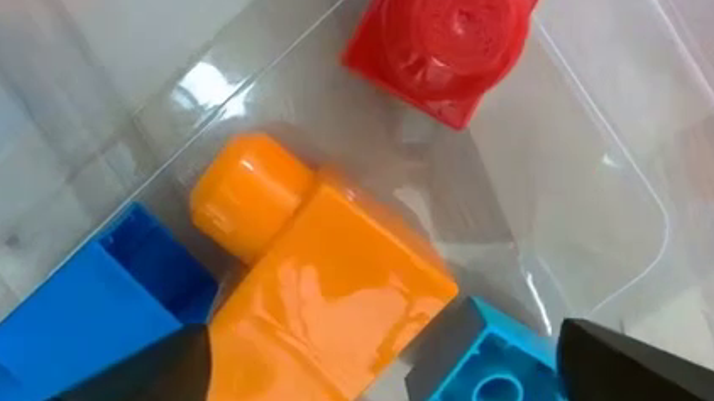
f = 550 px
Prompt: my fingertips and the orange brick at pixel 313,339: how far apart?
Response: 2.1 cm

